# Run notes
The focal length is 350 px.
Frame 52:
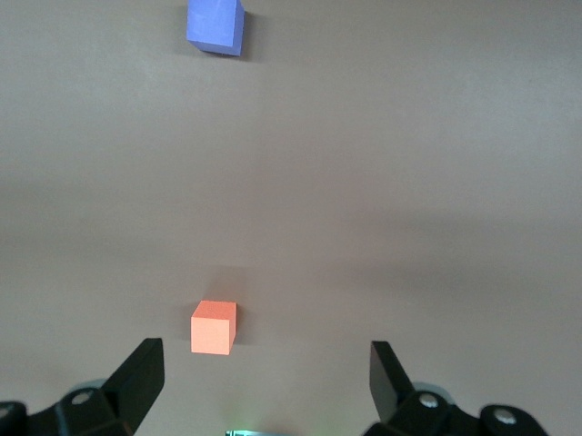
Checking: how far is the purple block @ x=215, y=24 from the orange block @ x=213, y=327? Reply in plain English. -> The estimated distance from the orange block @ x=213, y=327 to the purple block @ x=215, y=24 is 42.8 cm.
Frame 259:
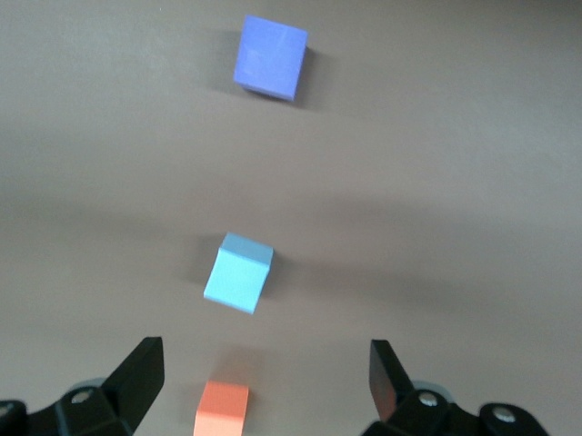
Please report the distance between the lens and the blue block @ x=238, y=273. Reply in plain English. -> The blue block @ x=238, y=273 sits 38.5 cm from the camera.
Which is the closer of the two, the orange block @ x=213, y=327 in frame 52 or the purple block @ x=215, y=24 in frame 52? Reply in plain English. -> Between the orange block @ x=213, y=327 in frame 52 and the purple block @ x=215, y=24 in frame 52, the lens is nearest to the purple block.
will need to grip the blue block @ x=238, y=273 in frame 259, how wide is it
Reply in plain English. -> The width of the blue block @ x=238, y=273 in frame 259 is 5.8 cm.
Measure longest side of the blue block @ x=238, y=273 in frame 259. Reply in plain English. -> Measured along its longest side, the blue block @ x=238, y=273 in frame 259 is about 8.2 cm.
